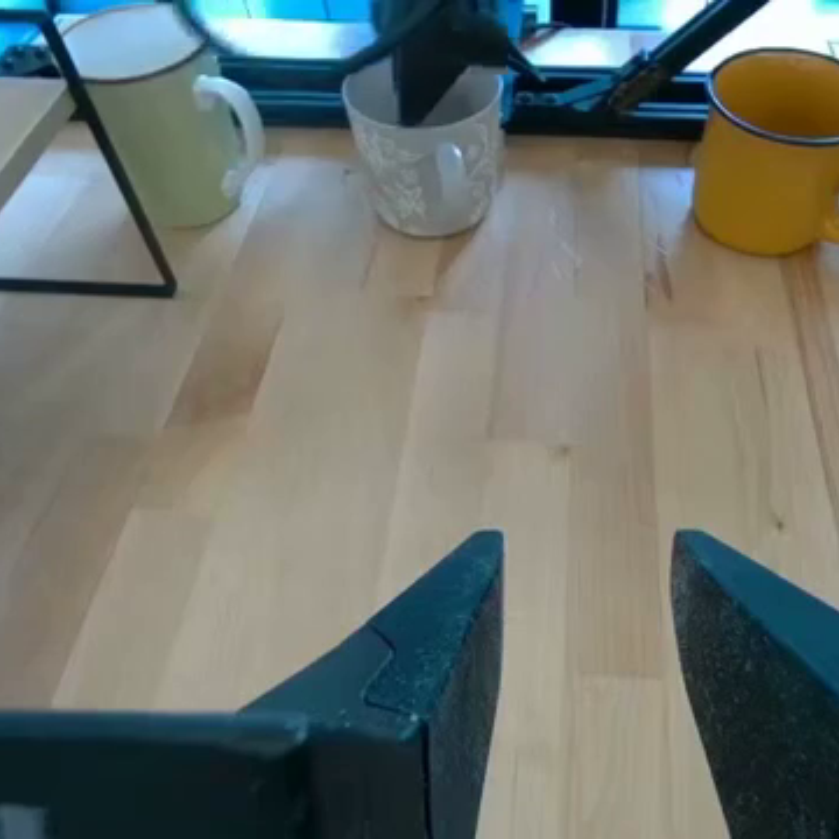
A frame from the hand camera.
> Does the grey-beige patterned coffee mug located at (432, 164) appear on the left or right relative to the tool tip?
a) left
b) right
a
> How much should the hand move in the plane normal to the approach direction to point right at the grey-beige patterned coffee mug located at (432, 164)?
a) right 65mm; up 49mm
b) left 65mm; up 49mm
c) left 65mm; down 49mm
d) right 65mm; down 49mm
b
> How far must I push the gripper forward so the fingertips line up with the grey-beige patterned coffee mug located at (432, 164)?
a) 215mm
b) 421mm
b
